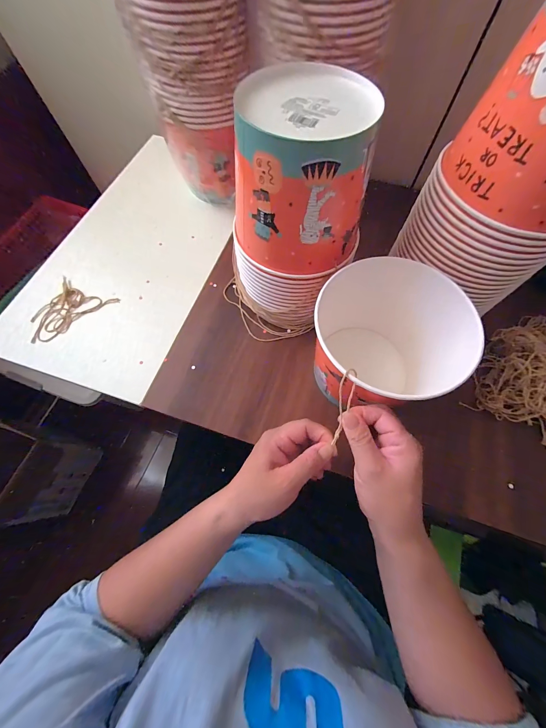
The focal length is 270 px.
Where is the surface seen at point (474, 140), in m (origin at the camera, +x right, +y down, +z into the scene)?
(0.182, -0.202, 0.246)

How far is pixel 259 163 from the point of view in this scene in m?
0.239

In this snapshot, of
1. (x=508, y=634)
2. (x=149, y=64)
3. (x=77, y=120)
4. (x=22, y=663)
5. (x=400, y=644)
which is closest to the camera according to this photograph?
(x=22, y=663)

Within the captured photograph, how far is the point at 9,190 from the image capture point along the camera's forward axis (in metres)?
0.807

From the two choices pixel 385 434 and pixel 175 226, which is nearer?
pixel 385 434

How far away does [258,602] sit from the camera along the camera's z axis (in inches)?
12.12

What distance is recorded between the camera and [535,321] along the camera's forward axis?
42.6 cm

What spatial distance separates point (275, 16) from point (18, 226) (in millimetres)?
882

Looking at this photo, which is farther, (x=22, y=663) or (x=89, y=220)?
(x=89, y=220)

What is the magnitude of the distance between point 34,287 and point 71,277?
5.6 centimetres

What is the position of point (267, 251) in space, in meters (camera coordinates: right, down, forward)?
(-0.006, -0.128, 0.311)

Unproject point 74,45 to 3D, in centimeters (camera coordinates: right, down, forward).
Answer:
(-55.9, -89.8, 76.7)

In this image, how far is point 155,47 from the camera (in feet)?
1.133

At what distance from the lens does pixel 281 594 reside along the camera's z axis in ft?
1.107

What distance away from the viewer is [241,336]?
419 millimetres

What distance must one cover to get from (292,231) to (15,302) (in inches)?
18.09

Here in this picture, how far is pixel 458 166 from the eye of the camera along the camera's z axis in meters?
0.263

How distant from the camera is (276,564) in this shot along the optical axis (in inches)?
15.18

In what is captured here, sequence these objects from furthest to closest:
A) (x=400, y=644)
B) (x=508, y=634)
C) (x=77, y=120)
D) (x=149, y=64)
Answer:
(x=77, y=120)
(x=508, y=634)
(x=149, y=64)
(x=400, y=644)

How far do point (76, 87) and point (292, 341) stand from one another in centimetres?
106.6

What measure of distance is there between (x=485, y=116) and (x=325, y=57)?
206 mm

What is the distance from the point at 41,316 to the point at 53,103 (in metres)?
0.795

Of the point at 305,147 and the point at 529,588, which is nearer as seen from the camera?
the point at 305,147
